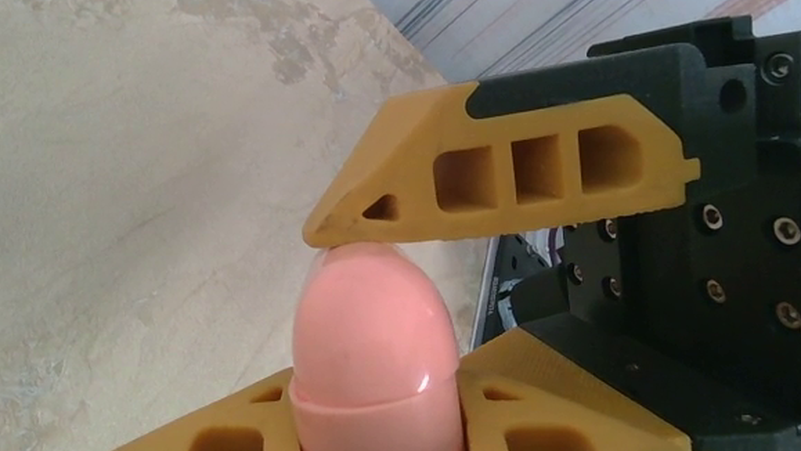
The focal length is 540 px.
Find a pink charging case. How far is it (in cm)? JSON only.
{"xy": [376, 325], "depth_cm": 6.2}
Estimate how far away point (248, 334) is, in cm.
29.2
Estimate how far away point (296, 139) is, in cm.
39.5
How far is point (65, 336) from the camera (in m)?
0.23
